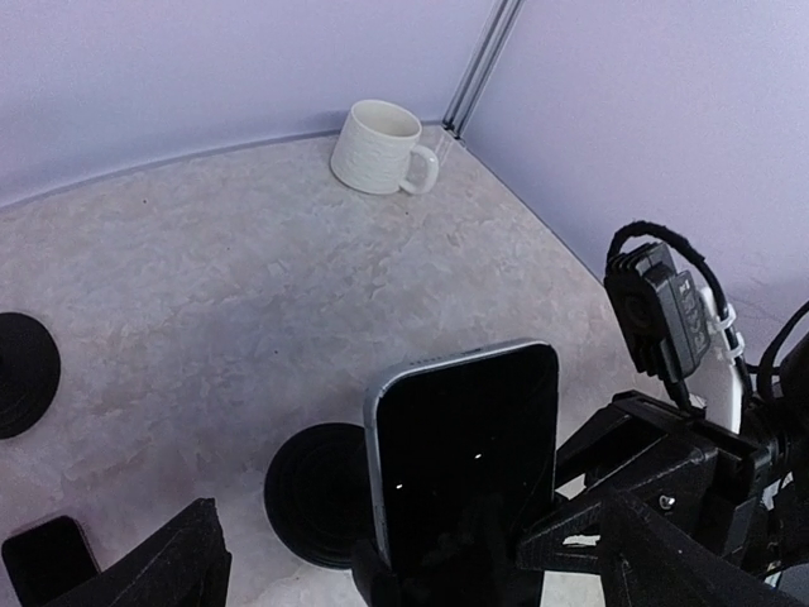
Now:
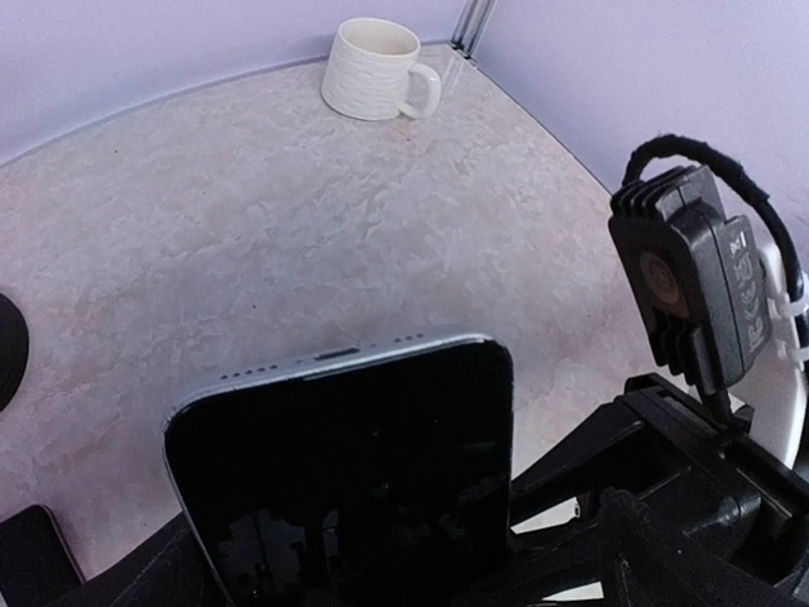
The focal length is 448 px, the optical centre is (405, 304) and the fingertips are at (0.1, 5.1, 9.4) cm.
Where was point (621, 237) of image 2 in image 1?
[612, 289]
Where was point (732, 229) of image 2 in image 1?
[680, 278]
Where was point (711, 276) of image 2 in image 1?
[669, 306]
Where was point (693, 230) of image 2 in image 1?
[657, 280]
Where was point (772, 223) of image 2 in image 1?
[707, 274]
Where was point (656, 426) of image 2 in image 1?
[640, 416]
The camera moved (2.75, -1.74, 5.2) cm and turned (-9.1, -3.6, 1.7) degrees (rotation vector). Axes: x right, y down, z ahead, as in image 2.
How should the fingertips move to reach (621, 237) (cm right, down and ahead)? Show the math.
Match in image 1: (612, 289)
Lens distortion: too large to triangulate
Depth by eye ≈ 10.6 cm
Right of the camera ≈ 5.6 cm
Down from the camera ≈ -1.7 cm
Offset = (right, down, depth) − fingertips = (5.6, -1.7, 10.6) − (0.1, 5.1, 9.4) = (5.5, -6.8, 1.2) cm
Would the fingertips close on that exact spot? no
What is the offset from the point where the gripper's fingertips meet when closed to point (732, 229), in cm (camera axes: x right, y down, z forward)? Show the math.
Match in image 1: (680, 278)
Lens distortion: too large to triangulate
Depth by eye ≈ 7.9 cm
Right of the camera ≈ 7.2 cm
Down from the camera ≈ -1.6 cm
Offset = (right, down, depth) − fingertips = (7.2, -1.6, 7.9) − (0.1, 5.1, 9.4) = (7.1, -6.7, -1.5) cm
Would the fingertips close on that exact spot? no
